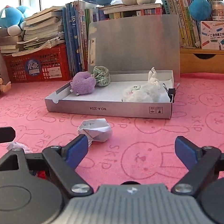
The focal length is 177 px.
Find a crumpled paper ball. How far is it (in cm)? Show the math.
Location: (95, 128)
Edge pixels: (81, 134), (111, 127)
Span in pixels = √((111 − 81)² + (134 − 127)²) = 31 px
True span ≈ 5.2 cm
Depth = focal length × true span / span in pixels = 177 × 5.2 / 31 = 29.7 cm
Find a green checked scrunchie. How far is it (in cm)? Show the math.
Location: (101, 75)
Edge pixels: (98, 66), (104, 86)
Span in pixels = √((104 − 98)² + (86 − 66)²) = 21 px
True span ≈ 6.6 cm
Depth = focal length × true span / span in pixels = 177 × 6.6 / 21 = 55.6 cm
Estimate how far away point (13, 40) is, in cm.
63.2
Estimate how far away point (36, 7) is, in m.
0.826
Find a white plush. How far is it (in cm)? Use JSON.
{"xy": [139, 92], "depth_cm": 37.8}
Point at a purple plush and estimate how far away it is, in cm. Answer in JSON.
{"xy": [83, 84], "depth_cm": 48.1}
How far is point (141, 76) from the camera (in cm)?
55.2
